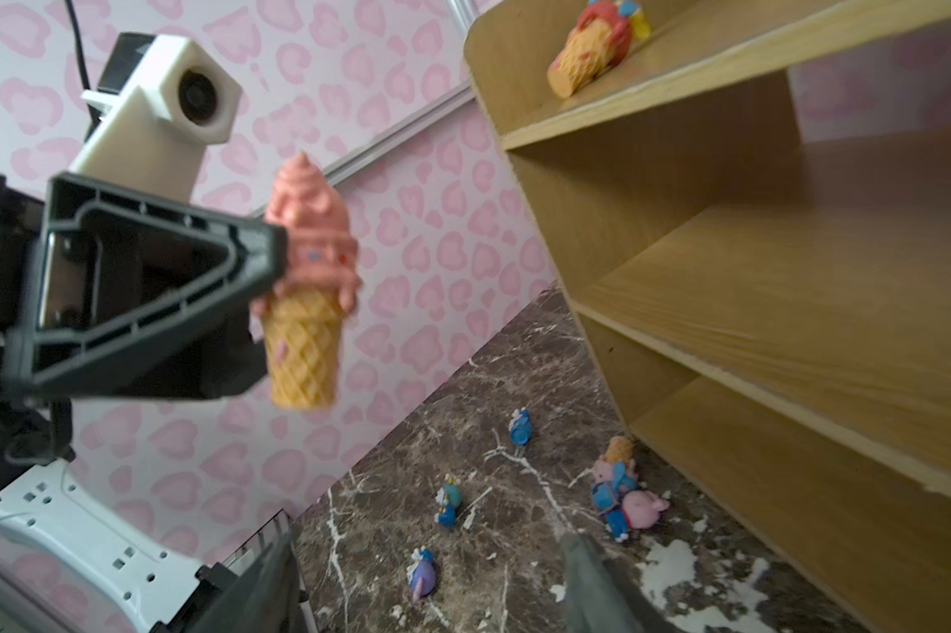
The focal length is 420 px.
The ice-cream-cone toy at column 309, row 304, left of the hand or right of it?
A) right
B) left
B)
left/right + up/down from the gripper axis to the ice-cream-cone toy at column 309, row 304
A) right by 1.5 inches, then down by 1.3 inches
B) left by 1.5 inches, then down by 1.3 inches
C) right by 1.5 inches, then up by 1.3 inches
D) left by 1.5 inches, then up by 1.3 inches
D)
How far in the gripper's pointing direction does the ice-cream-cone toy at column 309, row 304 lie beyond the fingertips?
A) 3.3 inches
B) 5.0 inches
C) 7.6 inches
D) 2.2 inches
D)
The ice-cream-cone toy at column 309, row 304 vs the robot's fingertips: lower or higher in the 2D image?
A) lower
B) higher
B)
